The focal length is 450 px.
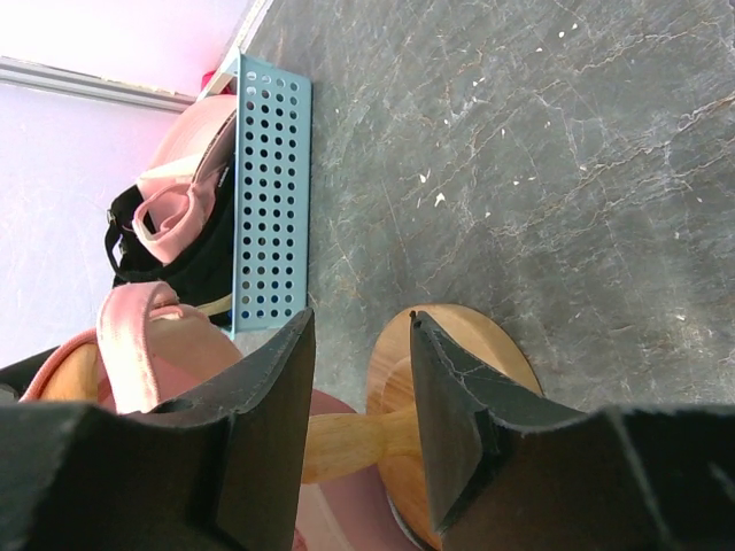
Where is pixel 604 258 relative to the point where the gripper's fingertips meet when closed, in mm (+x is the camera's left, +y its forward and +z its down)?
(-113, 60, -25)

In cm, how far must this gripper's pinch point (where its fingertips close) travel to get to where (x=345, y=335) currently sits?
27.4

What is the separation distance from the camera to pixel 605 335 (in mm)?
209

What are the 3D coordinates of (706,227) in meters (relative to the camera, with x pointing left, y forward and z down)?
(-0.133, 0.174, -0.019)

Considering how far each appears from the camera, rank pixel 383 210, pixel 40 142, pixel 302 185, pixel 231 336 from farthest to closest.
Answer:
1. pixel 40 142
2. pixel 302 185
3. pixel 231 336
4. pixel 383 210

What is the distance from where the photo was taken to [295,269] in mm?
478

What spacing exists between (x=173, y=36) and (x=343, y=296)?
548 millimetres

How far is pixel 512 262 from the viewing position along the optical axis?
256 millimetres

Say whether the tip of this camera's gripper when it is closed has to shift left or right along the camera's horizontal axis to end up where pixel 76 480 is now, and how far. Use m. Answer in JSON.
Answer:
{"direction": "left", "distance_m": 0.019}

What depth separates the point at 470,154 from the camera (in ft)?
0.933

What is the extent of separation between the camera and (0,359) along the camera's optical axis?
70.3 cm

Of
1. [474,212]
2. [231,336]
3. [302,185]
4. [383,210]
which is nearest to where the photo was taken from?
[474,212]

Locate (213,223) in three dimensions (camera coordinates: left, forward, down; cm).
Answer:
(14.4, 41.9, -5.0)

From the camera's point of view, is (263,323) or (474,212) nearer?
(474,212)

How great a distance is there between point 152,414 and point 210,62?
2.713 ft

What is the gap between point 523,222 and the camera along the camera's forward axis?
25.0 centimetres

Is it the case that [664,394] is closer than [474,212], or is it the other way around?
[664,394]

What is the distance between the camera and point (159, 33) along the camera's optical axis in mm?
681

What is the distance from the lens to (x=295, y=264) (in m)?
0.478

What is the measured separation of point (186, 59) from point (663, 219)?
789 mm

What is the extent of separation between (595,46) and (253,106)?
1.069 feet

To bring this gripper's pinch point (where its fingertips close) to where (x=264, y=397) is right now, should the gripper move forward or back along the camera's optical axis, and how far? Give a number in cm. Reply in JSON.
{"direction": "back", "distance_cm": 7.0}

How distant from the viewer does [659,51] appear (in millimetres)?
189

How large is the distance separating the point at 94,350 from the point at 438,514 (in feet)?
0.492

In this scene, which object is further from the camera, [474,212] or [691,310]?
[474,212]

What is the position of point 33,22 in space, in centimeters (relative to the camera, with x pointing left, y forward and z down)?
(48.8, 65.1, -37.3)

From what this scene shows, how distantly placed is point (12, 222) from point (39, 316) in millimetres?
161
